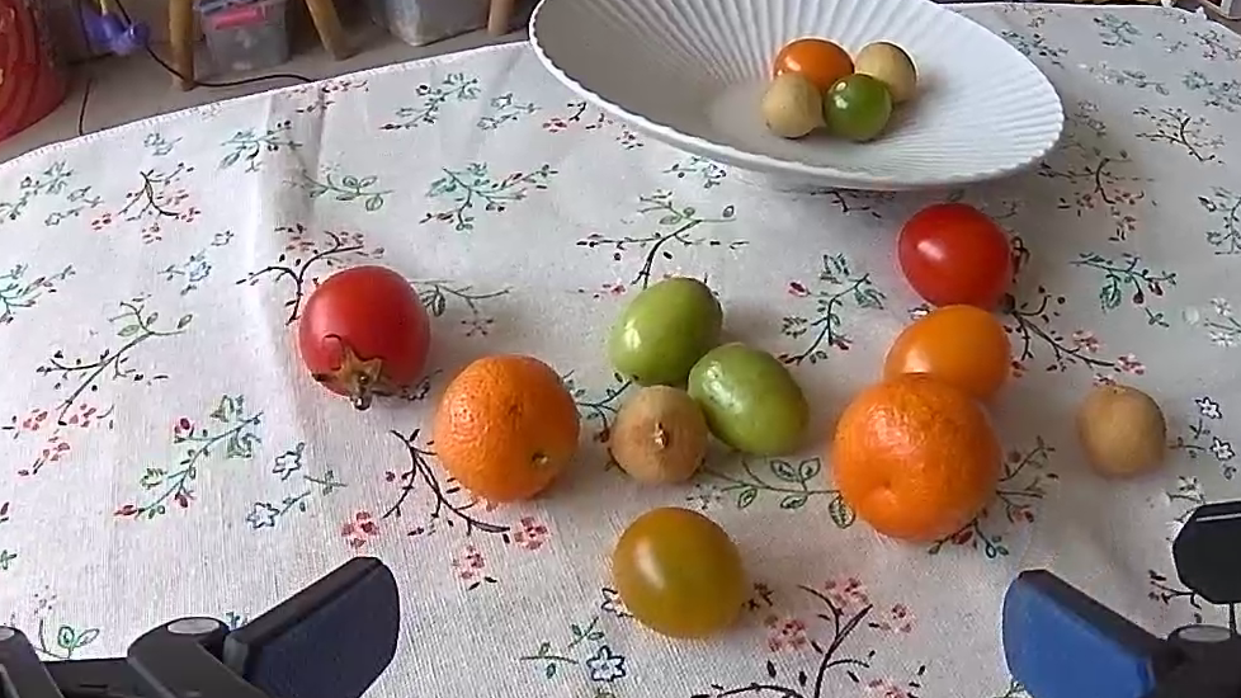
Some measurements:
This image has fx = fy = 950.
In a mirrored copy of the camera image, which side of the orange tomato at (944, 352) would the yellow-green tomato at (680, 570) appear on: right or left?
right

If a detector's box for the small brown fruit at (660, 434) landed squarely on the red tomato at (953, 251), is the box displaced to the right or left of where it belongs?
right

To carry the orange tomato at (944, 352) over to the yellow-green tomato at (680, 570), should the arm head toward the left side of the frame?
yes

When pixel columns are numbered from the right, which object has the smaller column index, the small brown fruit at (660, 434) or the red tomato at (953, 251)?
the red tomato

